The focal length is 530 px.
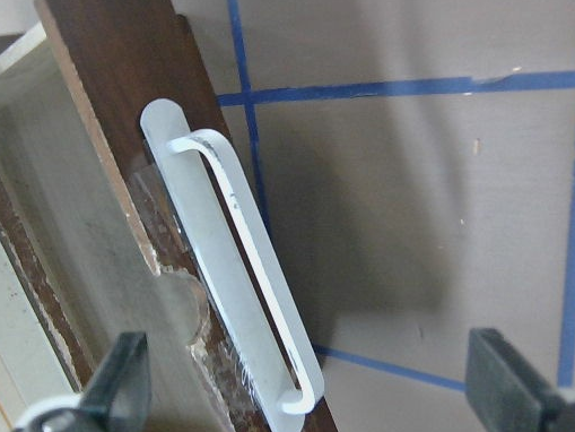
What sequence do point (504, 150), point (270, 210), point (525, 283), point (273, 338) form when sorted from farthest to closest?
point (270, 210) > point (525, 283) > point (504, 150) > point (273, 338)

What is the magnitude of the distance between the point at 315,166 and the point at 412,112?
91 mm

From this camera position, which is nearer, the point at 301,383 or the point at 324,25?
the point at 301,383

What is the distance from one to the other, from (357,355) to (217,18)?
1.005ft

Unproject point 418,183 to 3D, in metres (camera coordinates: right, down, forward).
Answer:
(0.091, -0.022, 0.372)

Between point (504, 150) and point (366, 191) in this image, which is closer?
point (504, 150)

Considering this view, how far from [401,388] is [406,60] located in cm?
27.4

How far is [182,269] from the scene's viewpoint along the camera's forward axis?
0.879ft

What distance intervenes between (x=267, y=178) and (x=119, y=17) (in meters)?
0.206

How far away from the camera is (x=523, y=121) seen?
1.045 ft

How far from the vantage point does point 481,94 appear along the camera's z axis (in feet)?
1.066

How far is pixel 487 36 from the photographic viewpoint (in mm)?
310

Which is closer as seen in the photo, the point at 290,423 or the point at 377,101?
the point at 290,423

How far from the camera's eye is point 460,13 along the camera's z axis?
1.026 feet

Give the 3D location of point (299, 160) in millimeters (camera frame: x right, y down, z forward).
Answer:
(10, -44, 419)

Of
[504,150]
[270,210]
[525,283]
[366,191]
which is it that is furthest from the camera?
[270,210]

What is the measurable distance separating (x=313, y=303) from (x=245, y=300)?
19.3 centimetres

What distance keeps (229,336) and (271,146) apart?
19.1cm

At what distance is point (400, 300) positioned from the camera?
16.57 inches

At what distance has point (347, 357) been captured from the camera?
0.478 m

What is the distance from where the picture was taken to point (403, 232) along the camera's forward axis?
15.51 inches

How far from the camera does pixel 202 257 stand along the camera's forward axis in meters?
0.273

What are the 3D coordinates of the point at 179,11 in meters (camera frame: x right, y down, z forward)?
(-0.089, -0.167, 0.426)
